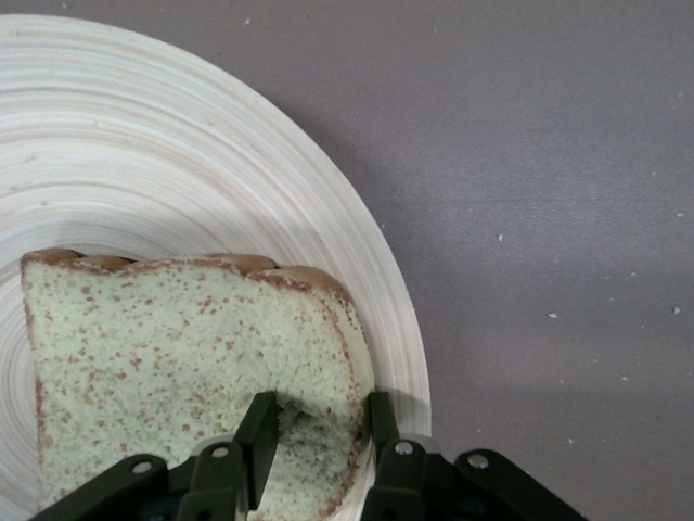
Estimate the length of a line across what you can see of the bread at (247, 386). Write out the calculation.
Actual size ≈ 13.1 cm
Edge pixels: (37, 381), (369, 390)
Size in the image = √((369 − 37)² + (390 − 381)²) = 332 px
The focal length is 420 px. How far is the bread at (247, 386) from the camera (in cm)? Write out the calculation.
Distance = focal length × actual size ÷ size in the image = 420 × 13.1 ÷ 332 = 16.6 cm
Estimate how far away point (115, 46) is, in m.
0.148
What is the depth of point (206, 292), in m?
0.156
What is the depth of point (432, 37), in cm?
18.4
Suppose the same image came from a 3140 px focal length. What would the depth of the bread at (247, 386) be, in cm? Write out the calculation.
Distance = focal length × actual size ÷ size in the image = 3140 × 13.1 ÷ 332 = 123.9 cm
